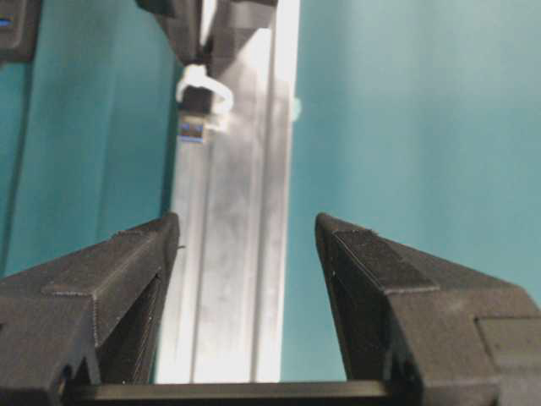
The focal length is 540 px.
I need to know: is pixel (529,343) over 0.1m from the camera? no
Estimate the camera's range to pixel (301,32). around 0.321m
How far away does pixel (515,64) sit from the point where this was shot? around 0.323m
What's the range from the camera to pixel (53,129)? around 0.302m
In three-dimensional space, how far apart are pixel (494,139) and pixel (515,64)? around 0.050m
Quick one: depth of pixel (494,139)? around 0.314m
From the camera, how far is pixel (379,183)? around 0.307m
